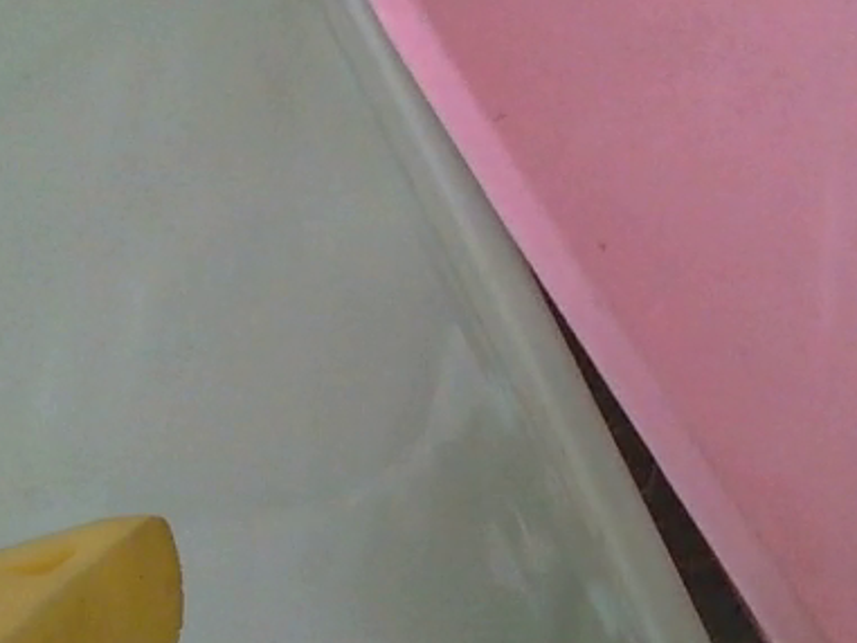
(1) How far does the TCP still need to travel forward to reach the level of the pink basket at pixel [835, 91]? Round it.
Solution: About 0.13 metres.
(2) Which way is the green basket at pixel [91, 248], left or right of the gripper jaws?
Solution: Looks like left.
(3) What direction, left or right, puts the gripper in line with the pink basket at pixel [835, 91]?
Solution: Going by the photo, right.
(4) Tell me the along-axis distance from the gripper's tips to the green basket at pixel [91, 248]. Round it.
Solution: Around 0.10 metres forward.
